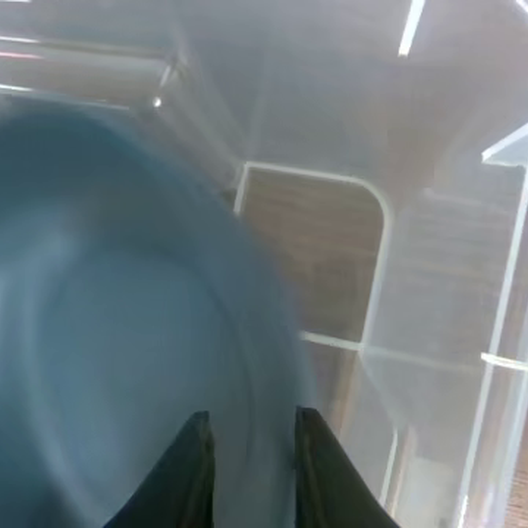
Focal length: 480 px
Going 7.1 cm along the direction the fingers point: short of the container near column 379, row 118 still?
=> yes
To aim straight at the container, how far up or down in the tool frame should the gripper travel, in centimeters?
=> 4.1 cm up
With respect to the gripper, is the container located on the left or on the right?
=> right
